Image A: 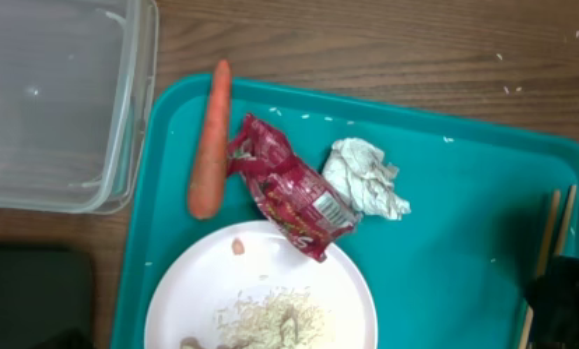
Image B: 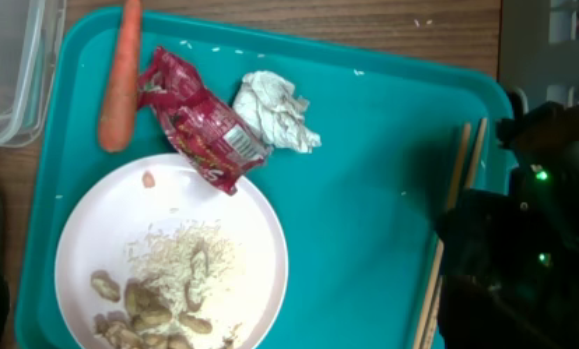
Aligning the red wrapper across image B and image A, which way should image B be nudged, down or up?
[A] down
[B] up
[A]

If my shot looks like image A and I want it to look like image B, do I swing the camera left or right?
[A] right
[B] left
[A]

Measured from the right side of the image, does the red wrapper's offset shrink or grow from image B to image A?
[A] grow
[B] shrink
[B]

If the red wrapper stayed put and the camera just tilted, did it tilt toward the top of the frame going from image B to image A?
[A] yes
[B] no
[A]

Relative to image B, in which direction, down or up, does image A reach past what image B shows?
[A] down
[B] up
[B]

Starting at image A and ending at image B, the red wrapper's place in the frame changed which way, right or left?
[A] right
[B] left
[B]

